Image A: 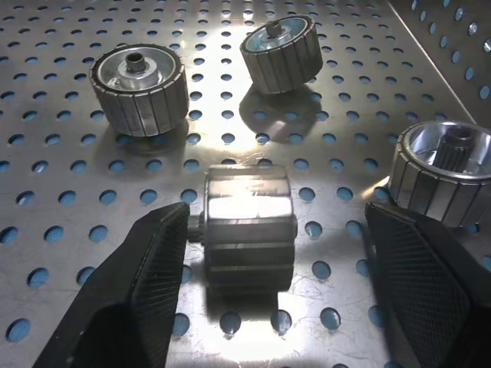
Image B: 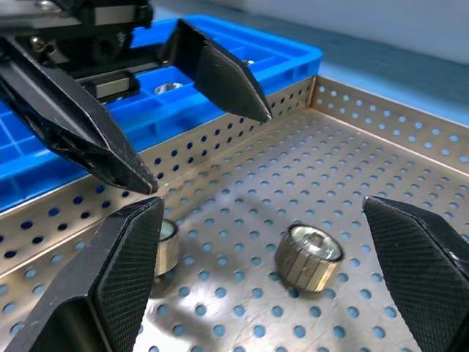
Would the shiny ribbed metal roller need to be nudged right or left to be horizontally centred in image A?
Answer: right
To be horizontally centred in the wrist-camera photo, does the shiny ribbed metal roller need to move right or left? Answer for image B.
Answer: left
